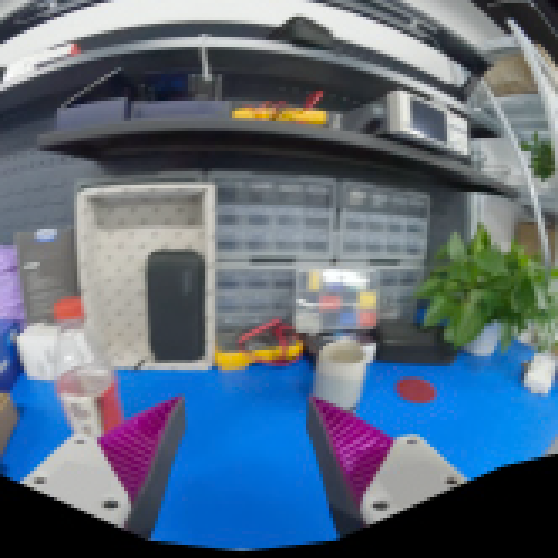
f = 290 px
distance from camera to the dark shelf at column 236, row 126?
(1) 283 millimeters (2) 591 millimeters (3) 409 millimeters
(3) 409 millimeters
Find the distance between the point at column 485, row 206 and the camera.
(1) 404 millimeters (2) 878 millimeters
(2) 878 millimeters
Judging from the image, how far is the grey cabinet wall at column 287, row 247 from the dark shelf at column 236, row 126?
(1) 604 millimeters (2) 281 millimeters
(2) 281 millimeters
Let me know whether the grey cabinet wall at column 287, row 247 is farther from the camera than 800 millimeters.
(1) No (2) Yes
(1) No
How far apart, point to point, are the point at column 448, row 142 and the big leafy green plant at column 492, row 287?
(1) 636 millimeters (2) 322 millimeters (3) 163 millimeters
(2) 322 millimeters
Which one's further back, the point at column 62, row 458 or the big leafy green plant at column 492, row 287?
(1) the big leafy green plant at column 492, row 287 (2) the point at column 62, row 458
(1) the big leafy green plant at column 492, row 287
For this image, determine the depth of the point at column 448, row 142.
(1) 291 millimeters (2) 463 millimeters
(2) 463 millimeters
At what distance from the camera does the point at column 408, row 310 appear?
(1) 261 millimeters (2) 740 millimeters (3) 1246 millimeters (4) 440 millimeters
(2) 740 millimeters
